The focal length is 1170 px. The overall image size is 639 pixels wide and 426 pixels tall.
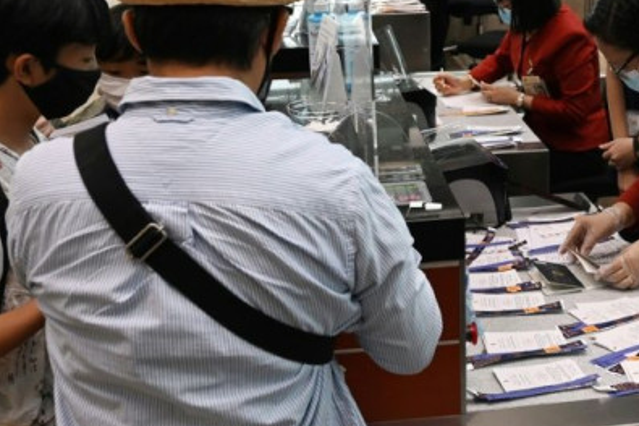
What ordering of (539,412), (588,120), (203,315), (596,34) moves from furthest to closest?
1. (588,120)
2. (596,34)
3. (539,412)
4. (203,315)

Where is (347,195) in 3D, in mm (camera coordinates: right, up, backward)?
(29, 19, -1237)

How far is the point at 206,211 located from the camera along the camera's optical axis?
1.21 meters

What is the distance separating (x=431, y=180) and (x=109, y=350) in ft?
3.41

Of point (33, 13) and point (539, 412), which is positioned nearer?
point (33, 13)

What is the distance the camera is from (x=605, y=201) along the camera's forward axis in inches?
199

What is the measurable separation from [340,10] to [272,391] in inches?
88.8

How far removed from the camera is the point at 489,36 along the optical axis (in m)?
7.45

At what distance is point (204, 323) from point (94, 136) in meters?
0.24

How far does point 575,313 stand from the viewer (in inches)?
98.2

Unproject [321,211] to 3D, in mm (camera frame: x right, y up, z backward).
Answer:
(2, 2, -1226)

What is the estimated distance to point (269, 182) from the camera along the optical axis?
1211mm

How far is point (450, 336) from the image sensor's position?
6.71 ft

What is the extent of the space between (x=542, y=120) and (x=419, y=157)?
2.17 m

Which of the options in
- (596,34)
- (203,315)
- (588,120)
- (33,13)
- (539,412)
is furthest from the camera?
(588,120)

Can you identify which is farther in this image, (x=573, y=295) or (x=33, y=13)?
(x=573, y=295)

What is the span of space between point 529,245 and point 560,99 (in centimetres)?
162

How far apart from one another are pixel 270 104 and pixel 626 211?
99 cm

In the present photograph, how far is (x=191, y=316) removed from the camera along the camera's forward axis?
1.22 meters

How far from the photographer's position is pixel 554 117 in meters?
4.34

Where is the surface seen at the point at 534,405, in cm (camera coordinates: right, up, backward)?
(40, -35, -215)

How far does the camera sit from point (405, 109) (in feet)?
9.19

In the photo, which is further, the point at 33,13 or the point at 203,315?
the point at 33,13
